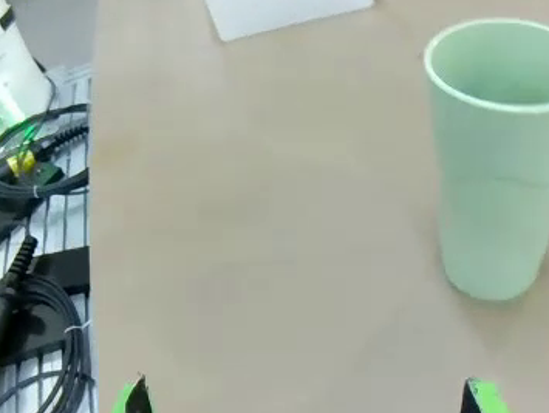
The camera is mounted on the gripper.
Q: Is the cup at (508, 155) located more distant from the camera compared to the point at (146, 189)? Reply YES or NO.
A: NO
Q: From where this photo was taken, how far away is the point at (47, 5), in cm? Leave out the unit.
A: 327.3
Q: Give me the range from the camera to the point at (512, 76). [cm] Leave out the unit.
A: 29.4
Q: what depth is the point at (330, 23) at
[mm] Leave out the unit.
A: 641
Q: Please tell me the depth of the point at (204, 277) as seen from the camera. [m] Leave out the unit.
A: 0.405
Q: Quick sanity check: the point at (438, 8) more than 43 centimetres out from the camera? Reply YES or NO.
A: YES
